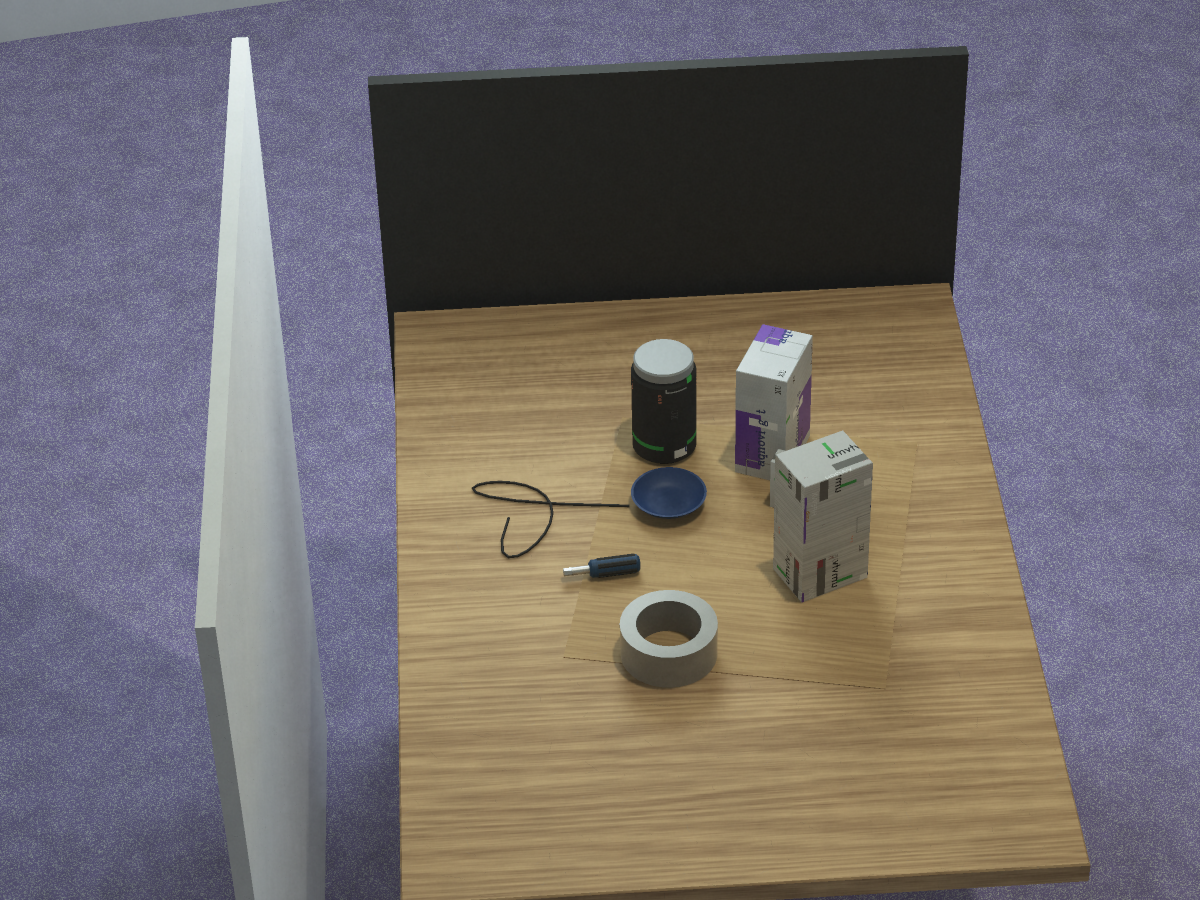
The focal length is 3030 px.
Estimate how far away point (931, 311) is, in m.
4.02
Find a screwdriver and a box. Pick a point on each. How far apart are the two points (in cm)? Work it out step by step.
Screwdriver: at (607, 566), depth: about 362.0 cm
Box: at (822, 515), depth: about 351.9 cm
Gap in the image plane: about 25.7 cm
Depth gap = 362.0 - 351.9 = 10.1 cm
Total distance = sqrt(gap in the image plane^2 + depth gap^2) = sqrt(25.7^2 + 10.1^2) = 27.6 cm
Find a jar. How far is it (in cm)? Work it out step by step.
Pixel: (663, 401)
Opposite edges: (663, 339), (663, 463)
Apparent size = 463 - 339 = 124 px
Actual size: about 15.7 cm
Depth = focal length * actual size / apparent size = 3030 * 15.7 / 124 = 383.6 cm
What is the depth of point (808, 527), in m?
3.52
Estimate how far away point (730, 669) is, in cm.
351.1
